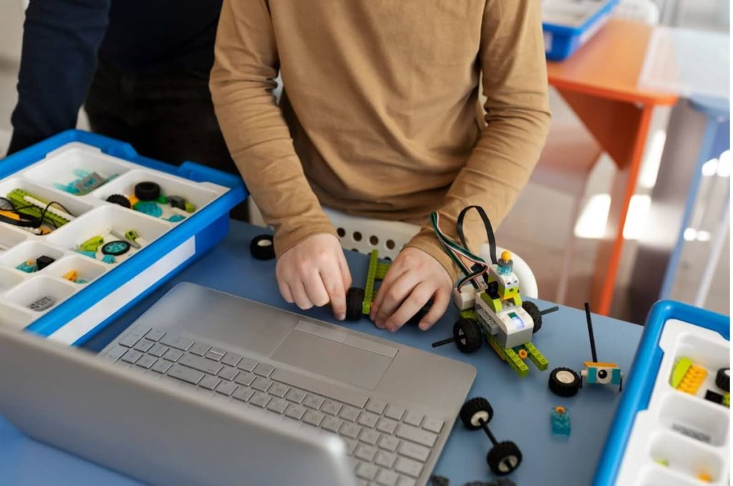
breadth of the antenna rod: 0.4 cm
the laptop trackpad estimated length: 10.0 cm
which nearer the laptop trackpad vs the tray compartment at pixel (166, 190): the laptop trackpad
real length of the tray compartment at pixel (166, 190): 13.4 cm
